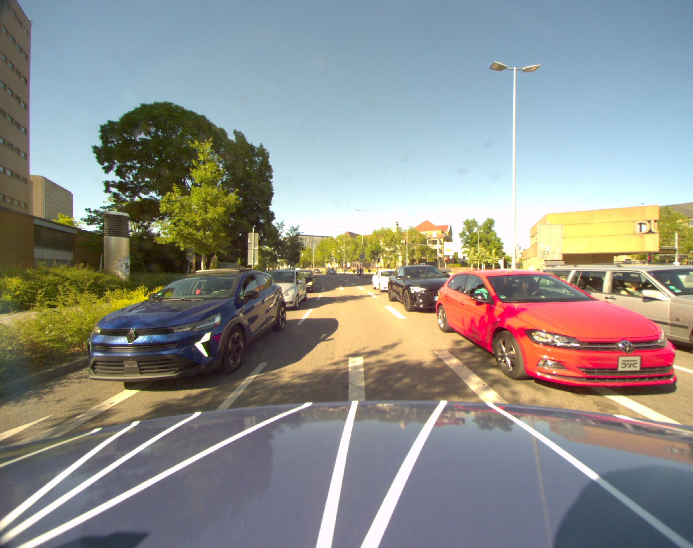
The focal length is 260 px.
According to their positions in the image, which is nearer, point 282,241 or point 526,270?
point 282,241

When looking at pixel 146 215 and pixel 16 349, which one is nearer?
pixel 16 349

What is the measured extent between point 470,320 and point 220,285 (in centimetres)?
451

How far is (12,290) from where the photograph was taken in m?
9.36

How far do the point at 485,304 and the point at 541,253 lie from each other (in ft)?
30.4

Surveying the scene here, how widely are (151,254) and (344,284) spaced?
86.6ft

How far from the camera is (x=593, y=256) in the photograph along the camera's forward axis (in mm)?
30218

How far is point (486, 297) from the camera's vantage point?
4168 mm

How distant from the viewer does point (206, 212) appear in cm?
1008

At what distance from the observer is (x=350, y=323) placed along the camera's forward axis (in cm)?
796

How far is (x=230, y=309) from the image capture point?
14.3 ft

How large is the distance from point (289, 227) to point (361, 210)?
18717mm

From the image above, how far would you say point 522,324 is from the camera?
132 inches

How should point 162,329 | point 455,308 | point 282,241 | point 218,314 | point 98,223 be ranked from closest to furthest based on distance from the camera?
point 162,329, point 218,314, point 455,308, point 98,223, point 282,241

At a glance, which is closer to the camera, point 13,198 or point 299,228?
point 299,228

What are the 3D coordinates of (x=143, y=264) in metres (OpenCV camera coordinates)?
(-23.27, -1.10, 30.87)

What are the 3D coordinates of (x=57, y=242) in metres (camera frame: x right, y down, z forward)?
(-22.59, -2.43, 21.29)

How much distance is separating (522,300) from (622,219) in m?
34.1

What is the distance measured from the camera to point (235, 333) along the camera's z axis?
416 cm

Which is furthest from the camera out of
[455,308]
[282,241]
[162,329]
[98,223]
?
[282,241]

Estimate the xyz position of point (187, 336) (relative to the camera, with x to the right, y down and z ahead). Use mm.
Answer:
(-2033, 801, 3432)

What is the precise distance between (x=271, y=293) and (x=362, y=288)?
14.6 m

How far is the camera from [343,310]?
34.6ft
